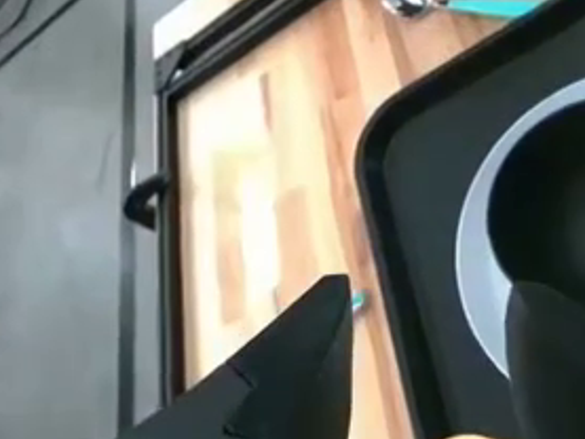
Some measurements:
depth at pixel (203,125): 0.86 meters
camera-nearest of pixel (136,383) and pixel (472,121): pixel (472,121)
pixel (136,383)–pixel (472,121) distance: 1.78 meters
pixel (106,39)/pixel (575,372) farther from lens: pixel (106,39)
